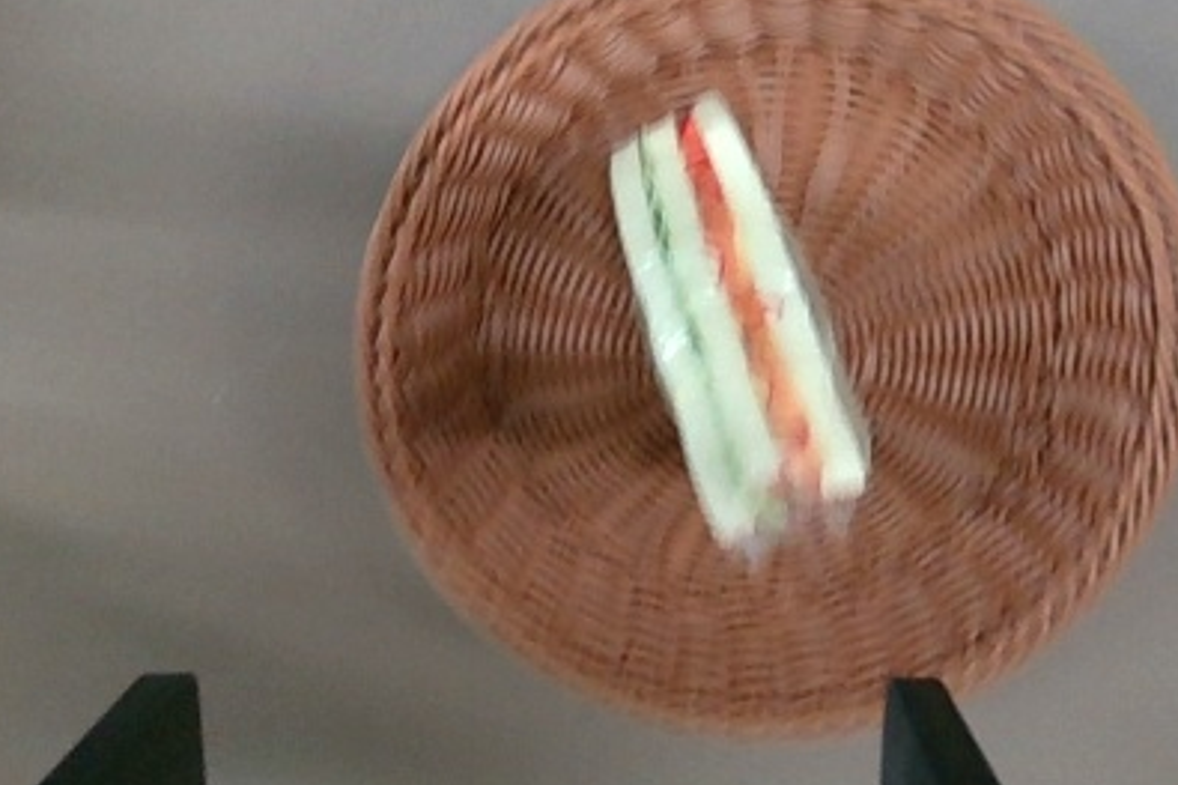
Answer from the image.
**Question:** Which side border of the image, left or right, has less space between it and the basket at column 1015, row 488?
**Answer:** right

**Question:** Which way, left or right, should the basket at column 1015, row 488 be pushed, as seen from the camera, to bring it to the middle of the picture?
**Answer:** left

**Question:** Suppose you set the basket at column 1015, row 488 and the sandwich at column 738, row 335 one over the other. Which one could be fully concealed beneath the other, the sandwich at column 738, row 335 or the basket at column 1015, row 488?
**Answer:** the sandwich

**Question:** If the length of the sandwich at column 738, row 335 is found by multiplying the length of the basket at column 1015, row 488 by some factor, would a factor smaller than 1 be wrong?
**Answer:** no

